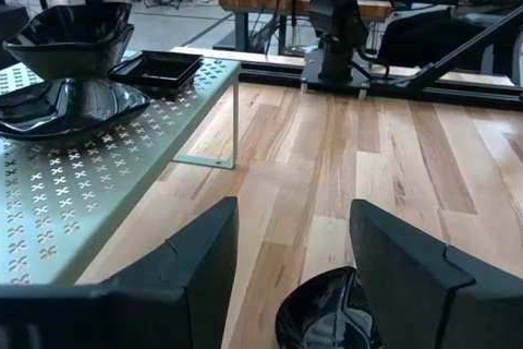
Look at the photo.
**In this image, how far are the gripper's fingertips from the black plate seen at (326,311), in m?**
About 0.196 m

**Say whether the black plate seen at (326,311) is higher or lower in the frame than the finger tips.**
Lower

